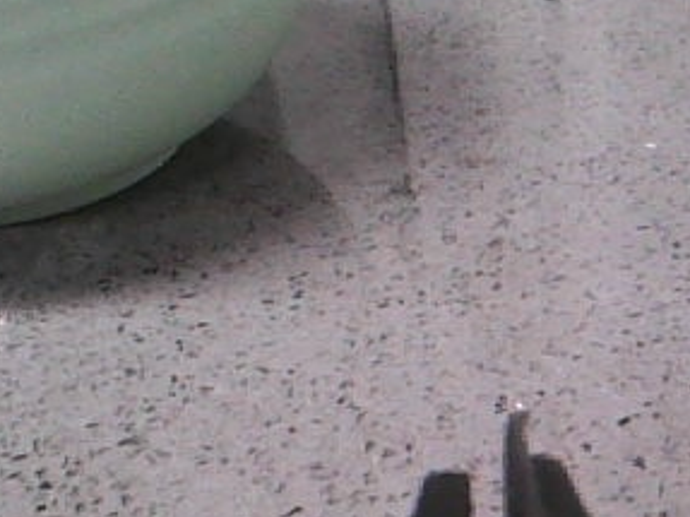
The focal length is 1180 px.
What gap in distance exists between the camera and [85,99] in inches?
9.95

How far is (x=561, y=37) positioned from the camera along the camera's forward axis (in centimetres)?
36.9

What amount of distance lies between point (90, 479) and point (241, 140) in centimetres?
13.3

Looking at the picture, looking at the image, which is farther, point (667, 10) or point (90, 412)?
point (667, 10)

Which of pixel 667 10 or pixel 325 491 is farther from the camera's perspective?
pixel 667 10

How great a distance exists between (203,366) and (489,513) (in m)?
0.151

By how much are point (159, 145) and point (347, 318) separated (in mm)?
65

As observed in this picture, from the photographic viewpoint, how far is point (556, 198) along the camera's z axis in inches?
11.24

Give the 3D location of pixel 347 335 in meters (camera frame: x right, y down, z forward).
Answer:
(0.001, 0.016, 0.249)

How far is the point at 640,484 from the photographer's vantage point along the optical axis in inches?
7.91

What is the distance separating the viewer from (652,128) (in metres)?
0.310

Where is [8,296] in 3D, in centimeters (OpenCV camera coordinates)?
(-7.5, 0.9, 27.8)

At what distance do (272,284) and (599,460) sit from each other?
0.301 ft

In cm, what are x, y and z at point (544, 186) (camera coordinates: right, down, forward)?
(5.0, -1.8, 29.1)

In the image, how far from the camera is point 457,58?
0.363 meters

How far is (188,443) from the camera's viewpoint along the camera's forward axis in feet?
0.745

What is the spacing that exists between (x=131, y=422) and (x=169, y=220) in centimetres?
7.7

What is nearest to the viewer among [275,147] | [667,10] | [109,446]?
[109,446]

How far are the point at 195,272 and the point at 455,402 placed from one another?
0.260ft

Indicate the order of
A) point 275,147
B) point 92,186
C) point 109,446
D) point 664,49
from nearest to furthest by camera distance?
point 109,446, point 92,186, point 275,147, point 664,49

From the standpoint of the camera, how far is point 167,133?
0.914 feet

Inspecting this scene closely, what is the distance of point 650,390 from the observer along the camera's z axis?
0.221 metres
